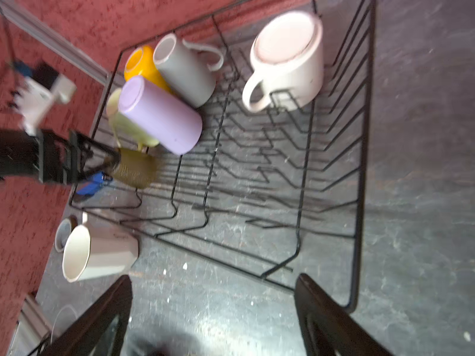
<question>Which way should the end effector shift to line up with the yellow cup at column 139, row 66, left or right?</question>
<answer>From what I can see, left.</answer>
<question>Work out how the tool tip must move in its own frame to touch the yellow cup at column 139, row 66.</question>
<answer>It's 125mm to the left, 87mm up and 352mm forward in the gripper's frame.</answer>
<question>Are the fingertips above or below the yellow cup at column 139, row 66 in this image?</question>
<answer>In the image, the fingertips are below the yellow cup at column 139, row 66.</answer>
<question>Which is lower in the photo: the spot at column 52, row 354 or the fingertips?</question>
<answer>In the photo, the spot at column 52, row 354 appears lower than the fingertips.</answer>
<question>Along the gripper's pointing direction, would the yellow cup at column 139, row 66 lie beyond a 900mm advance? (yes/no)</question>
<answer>no</answer>
